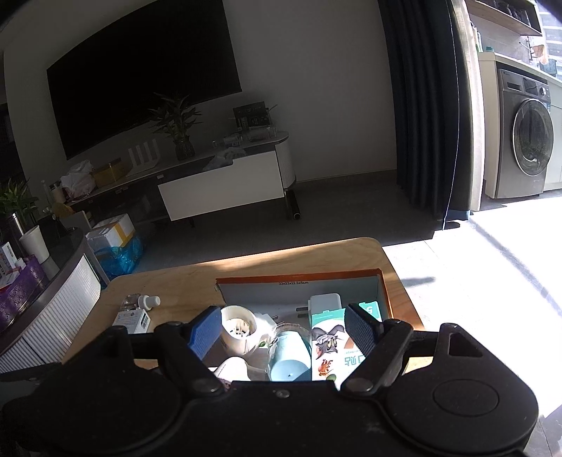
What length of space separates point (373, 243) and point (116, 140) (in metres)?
1.682

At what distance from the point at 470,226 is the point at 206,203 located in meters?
1.300

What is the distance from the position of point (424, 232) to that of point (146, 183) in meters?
1.504

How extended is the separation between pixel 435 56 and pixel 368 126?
68.2cm

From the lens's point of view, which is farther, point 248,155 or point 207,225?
point 207,225

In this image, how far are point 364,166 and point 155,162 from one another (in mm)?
1298

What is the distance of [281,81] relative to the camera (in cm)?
126.9

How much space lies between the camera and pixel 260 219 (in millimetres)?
1440

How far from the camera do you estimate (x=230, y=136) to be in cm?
125.6

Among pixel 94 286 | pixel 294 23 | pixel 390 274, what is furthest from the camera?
pixel 294 23

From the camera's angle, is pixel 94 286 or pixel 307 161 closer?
pixel 94 286

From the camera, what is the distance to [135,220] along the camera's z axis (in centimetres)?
138.0

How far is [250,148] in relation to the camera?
1160mm

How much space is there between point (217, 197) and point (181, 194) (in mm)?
179

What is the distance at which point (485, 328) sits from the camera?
611mm

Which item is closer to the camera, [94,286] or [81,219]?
[94,286]

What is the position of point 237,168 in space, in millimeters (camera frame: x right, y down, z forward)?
(-204, -348, 1132)

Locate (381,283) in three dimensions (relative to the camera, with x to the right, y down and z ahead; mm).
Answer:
(121, 46, 303)

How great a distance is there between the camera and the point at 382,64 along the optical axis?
1.183 metres

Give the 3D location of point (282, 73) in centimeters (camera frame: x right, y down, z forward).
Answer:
(-0.1, -96.7, 124.3)

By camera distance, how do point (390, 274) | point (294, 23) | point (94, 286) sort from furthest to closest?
1. point (294, 23)
2. point (94, 286)
3. point (390, 274)

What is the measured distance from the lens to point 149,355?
7.7 cm

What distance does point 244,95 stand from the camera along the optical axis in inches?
51.28
